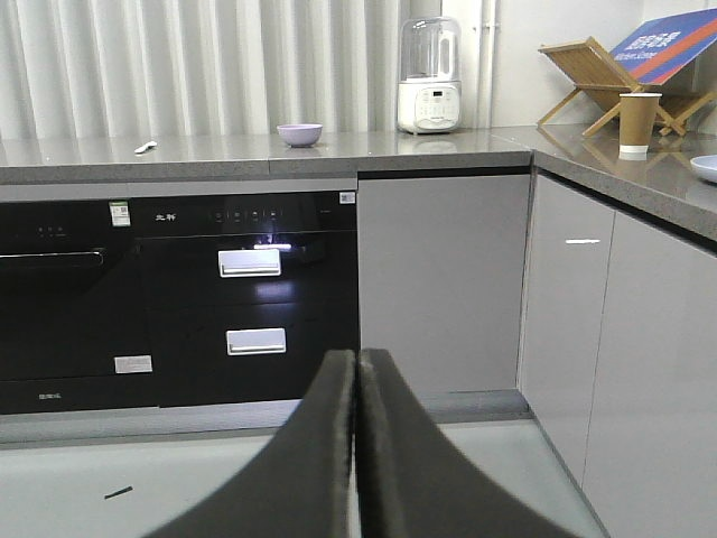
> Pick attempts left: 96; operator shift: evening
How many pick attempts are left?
96 pick attempts
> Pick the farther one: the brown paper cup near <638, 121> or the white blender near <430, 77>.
the white blender
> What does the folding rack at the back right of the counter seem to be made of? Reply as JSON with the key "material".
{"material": "wood"}
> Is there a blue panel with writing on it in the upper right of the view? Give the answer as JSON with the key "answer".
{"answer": "yes"}
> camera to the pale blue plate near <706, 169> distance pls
1.01 m
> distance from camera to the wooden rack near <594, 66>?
1.66 m
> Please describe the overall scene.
This is a kitchen area with a dark countertop above grey cabinet panels and black built-in appliance fronts. A few items sit on the counter, including a bowl, a white appliance with a clear top, and a paper cup. A dark gripper reaches in from the bottom of the view over a pale floor.
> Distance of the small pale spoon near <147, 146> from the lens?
1.66 m
